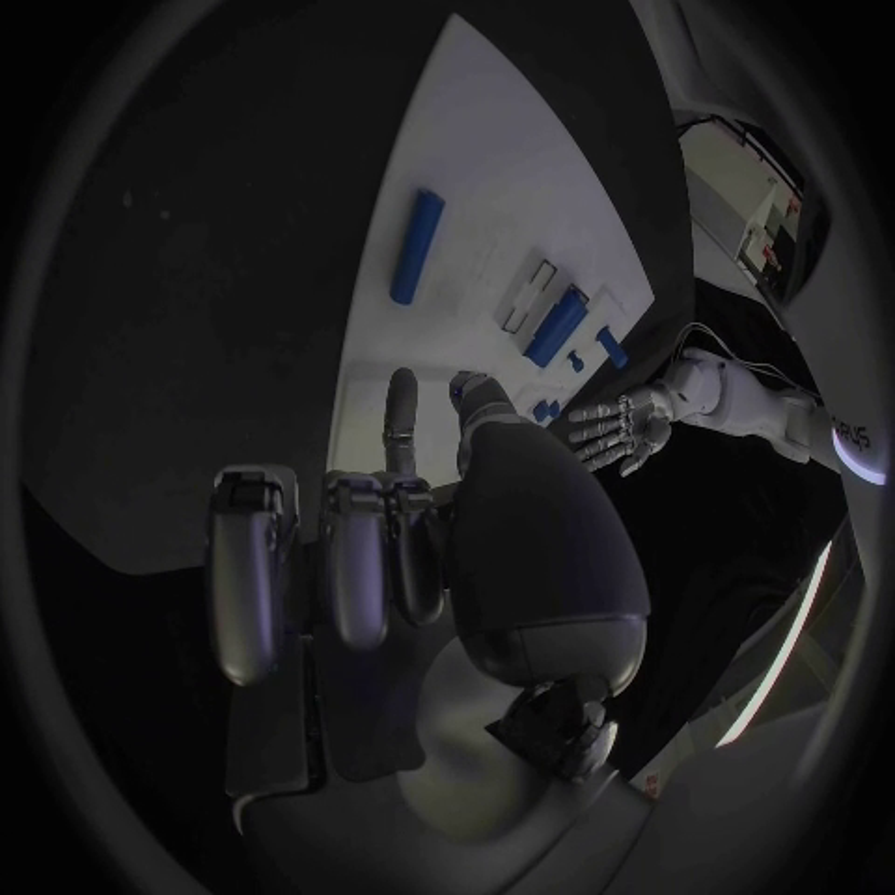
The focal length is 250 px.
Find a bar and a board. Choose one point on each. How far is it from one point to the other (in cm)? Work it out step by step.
Bar: at (416, 248), depth ~ 11.8 cm
Board: at (485, 168), depth ~ 10.6 cm
Gap in the image plane ~ 5.6 cm
Depth gap = 11.8 - 10.6 = 1.2 cm
Straight-line distance = sqrt(gap in the image plane**2 + depth gap**2) = sqrt(5.6**2 + 1.2**2) = 5.7 cm
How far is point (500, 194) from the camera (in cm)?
12.1
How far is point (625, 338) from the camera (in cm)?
34.9
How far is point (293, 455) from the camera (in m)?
0.23
